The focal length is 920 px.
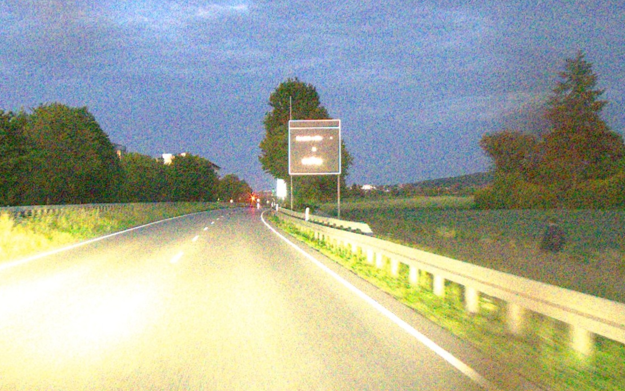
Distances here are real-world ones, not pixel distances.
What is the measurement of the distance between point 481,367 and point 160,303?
20.0 feet

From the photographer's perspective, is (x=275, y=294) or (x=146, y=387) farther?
(x=275, y=294)

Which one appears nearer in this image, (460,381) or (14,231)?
(460,381)

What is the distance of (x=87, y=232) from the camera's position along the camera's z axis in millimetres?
34590

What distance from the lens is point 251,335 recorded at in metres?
10.4

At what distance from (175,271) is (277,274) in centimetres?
216

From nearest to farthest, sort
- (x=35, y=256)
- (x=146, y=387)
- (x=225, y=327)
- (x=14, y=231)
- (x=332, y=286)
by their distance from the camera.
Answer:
1. (x=146, y=387)
2. (x=225, y=327)
3. (x=332, y=286)
4. (x=35, y=256)
5. (x=14, y=231)

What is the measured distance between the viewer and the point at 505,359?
364 inches

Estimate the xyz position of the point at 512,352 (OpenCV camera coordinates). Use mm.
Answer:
(2039, 1527, 9544)

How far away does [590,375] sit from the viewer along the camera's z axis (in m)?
8.41

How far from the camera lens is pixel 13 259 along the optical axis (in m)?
22.3

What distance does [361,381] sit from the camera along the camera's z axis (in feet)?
25.9

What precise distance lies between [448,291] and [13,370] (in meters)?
8.65

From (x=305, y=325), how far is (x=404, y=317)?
5.48 feet

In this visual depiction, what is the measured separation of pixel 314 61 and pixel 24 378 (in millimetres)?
58254

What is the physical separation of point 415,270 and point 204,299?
4.51 metres

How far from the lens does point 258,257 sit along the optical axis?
24.3 m

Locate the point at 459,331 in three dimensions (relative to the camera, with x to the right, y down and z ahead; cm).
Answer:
(174, 154, 1110)

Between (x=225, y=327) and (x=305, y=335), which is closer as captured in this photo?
(x=305, y=335)

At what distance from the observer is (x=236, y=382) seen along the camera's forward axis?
25.5 feet

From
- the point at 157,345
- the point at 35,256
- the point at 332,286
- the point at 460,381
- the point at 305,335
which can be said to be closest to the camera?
the point at 460,381

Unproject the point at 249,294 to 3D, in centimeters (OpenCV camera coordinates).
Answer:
(-102, 153, 1490)

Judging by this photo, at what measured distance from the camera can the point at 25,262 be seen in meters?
21.4
